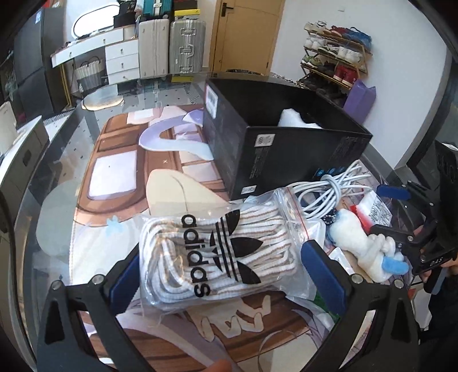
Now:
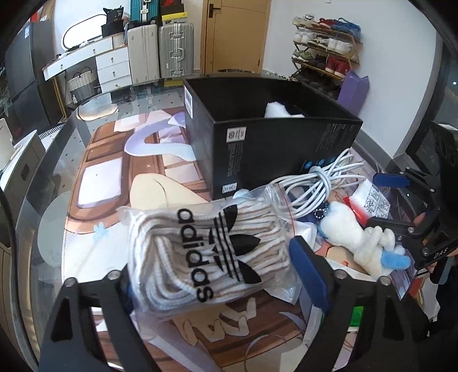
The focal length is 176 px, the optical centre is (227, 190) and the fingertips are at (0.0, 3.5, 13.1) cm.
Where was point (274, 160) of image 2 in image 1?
[290, 166]
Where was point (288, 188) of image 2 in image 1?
[301, 194]
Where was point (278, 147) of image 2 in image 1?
[297, 155]
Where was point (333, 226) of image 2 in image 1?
[342, 232]
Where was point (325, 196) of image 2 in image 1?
[334, 203]
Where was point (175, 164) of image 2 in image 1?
[192, 162]
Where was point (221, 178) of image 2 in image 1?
[243, 180]
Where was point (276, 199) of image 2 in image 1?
[286, 204]
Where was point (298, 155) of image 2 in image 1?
[311, 162]
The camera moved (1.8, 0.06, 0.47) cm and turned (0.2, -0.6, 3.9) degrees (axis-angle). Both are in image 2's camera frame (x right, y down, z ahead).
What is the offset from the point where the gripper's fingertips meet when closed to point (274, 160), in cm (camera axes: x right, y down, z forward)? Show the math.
Match in image 1: (290, 166)
Lens distortion: too large to triangulate
Depth ≈ 14.3 cm
Right of the camera ≈ 4.0 cm
Down from the camera ≈ -2.5 cm
Offset = (right, down, depth) - fingertips = (4.0, -2.5, 14.3) - (0.0, 3.5, 13.1) = (4.0, -6.0, 1.2) cm
Between the fingers? no
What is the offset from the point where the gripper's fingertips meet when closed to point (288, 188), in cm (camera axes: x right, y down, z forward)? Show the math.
Match in image 1: (301, 194)
Lens distortion: too large to triangulate
Depth ≈ 15.5 cm
Right of the camera = (x - centre x) * depth / focal length = (288 - 227) * 15.5 / 176 = 5.4 cm
Down from the camera = (y - centre y) * depth / focal length = (188 - 190) * 15.5 / 176 = -0.2 cm
Offset = (right, down, depth) - fingertips = (5.4, -0.2, 15.5) - (0.0, 3.5, 13.1) = (5.4, -3.7, 2.4) cm
Between the fingers? no
